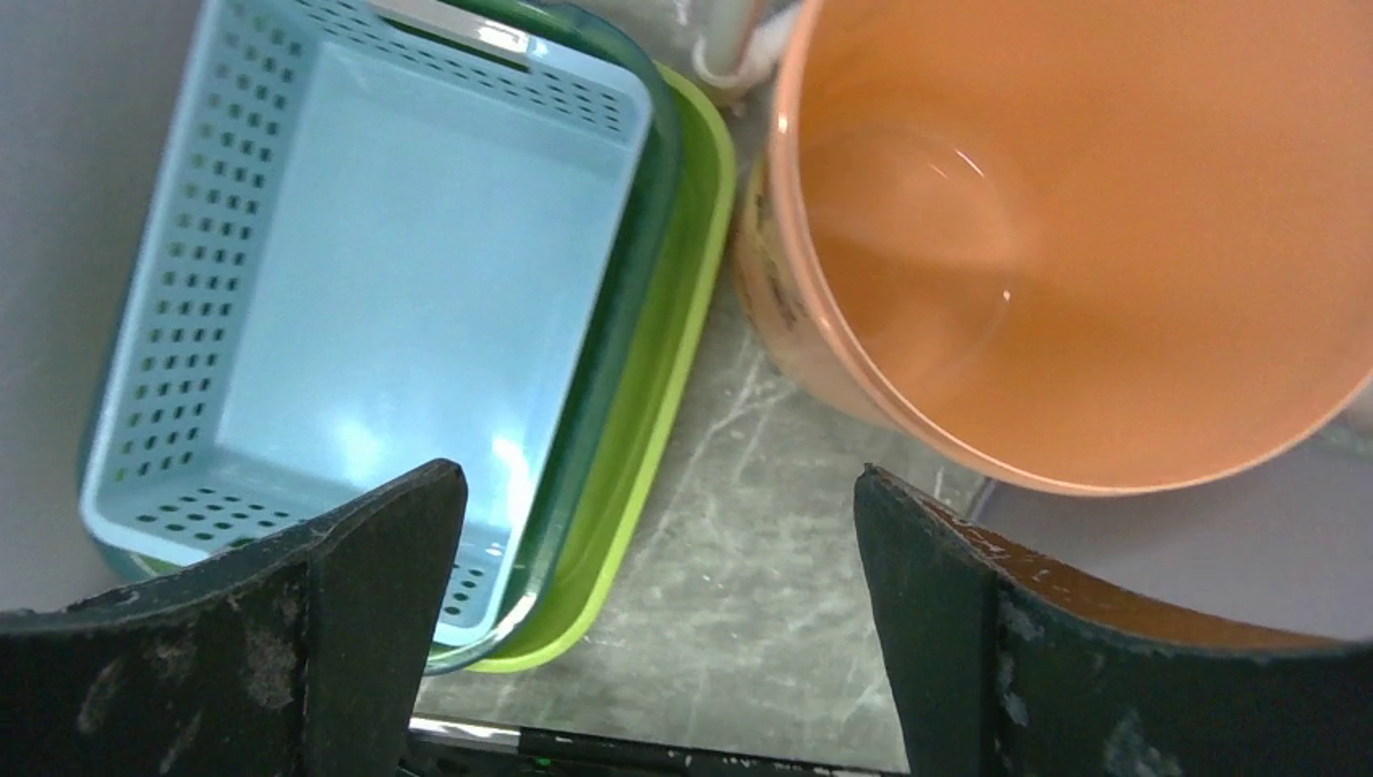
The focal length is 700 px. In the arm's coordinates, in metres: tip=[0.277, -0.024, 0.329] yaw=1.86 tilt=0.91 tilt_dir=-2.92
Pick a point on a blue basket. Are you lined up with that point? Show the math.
Blue basket: pixel (397, 174)
Spot straight below the gripper: (634, 431)
Gap right in the image ≈ -0.140 m
Gap up in the image ≈ 0.150 m
Image right, in the arm's axes = (cos(yaw), sin(yaw)) = (cos(1.86), sin(1.86)) = (-0.285, 0.958)
Image up, in the arm's axes = (-sin(yaw), cos(yaw)) = (-0.958, -0.285)
Move = gap right × image right + gap up × image up = -0.140 × (-0.285, 0.958) + 0.150 × (-0.958, -0.285) = (-0.104, -0.177) m
Goal = tip + move = (0.277, -0.024) + (-0.104, -0.177) = (0.173, -0.201) m
Length of the move = √((-0.104)² + (-0.177)²) = 0.205 m
Lined up (within 0.02 m)? 0.205 ≥ 0.02, so no
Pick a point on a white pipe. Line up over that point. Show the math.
White pipe: pixel (731, 81)
Spot straight below the gripper: (634, 431)
Gap right in the image ≈ 0.055 m
Gap up in the image ≈ 0.210 m
Image right, in the arm's axes = (cos(yaw), sin(yaw)) = (cos(1.86), sin(1.86)) = (-0.285, 0.958)
Image up, in the arm's axes = (-sin(yaw), cos(yaw)) = (-0.958, -0.285)
Move = gap right × image right + gap up × image up = 0.055 × (-0.285, 0.958) + 0.210 × (-0.958, -0.285) = (-0.217, -0.007) m
Goal = tip + move = (0.277, -0.024) + (-0.217, -0.007) = (0.060, -0.031) m
Length of the move = √((-0.217)² + (-0.007)²) = 0.217 m
Lined up before the move (within 0.02 m)? 0.217 ≥ 0.02, so no
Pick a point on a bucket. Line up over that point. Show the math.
Bucket: pixel (1056, 235)
Spot straight below the gripper: (634, 431)
Gap right in the image ≈ 0.263 m
Gap up in the image ≈ 0.125 m
Image right, in the arm's axes = (cos(yaw), sin(yaw)) = (cos(1.86), sin(1.86)) = (-0.285, 0.958)
Image up, in the arm's axes = (-sin(yaw), cos(yaw)) = (-0.958, -0.285)
Move = gap right × image right + gap up × image up = 0.263 × (-0.285, 0.958) + 0.125 × (-0.958, -0.285) = (-0.195, 0.216) m
Goal = tip + move = (0.277, -0.024) + (-0.195, 0.216) = (0.082, 0.192) m
Length of the move = √((-0.195)² + 0.216²) = 0.291 m
Lined up before the move (within 0.02 m)? 0.291 ≥ 0.02, so no
